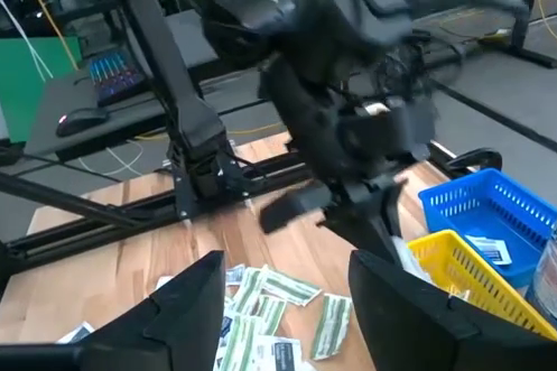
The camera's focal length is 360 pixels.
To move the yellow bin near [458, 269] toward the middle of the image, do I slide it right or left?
left

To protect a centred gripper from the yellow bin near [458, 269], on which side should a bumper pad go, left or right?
right

